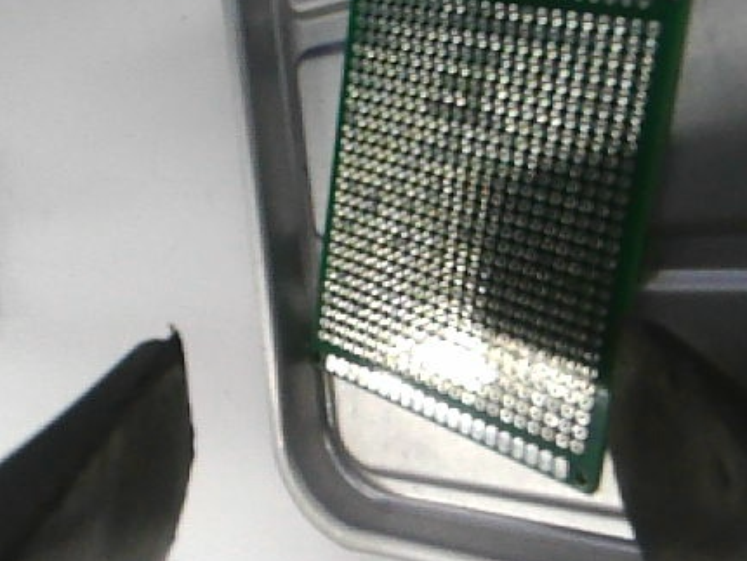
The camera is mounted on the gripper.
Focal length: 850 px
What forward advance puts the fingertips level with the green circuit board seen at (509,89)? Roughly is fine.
3 centimetres.
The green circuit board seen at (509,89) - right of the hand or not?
Yes.
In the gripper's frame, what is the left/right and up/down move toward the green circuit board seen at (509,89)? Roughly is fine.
2 centimetres right, 3 centimetres up.
